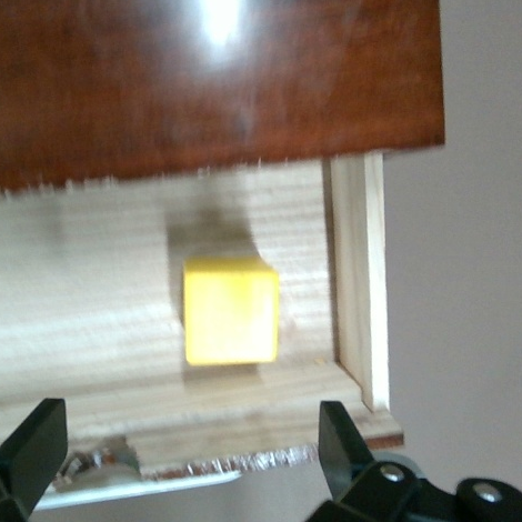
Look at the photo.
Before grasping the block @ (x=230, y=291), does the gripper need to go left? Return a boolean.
false
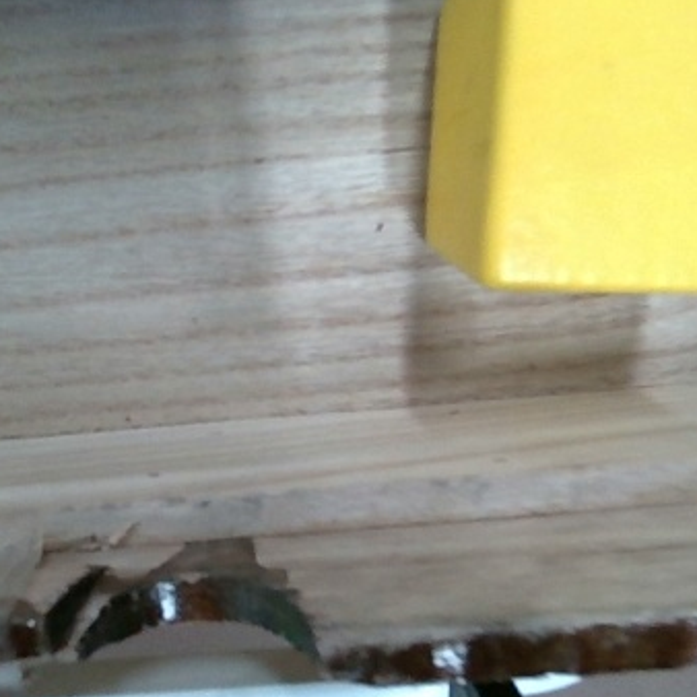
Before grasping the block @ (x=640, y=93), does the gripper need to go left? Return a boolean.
false
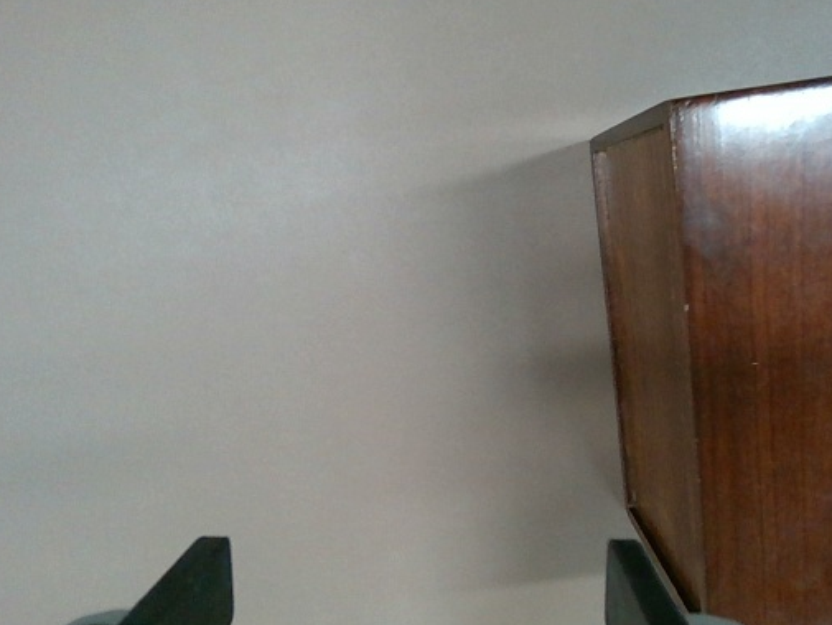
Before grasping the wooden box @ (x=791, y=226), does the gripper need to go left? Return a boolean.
false
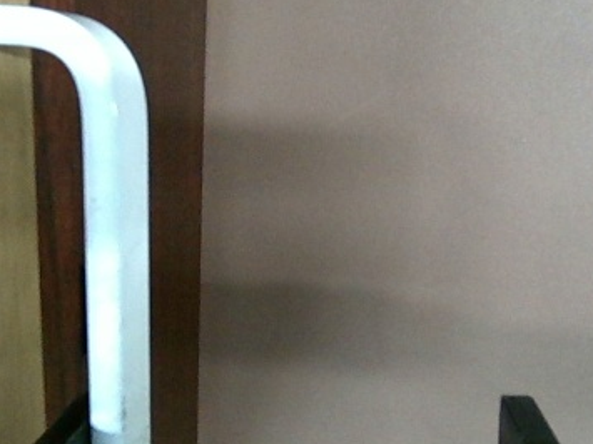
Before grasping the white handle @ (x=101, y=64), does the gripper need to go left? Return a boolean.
true
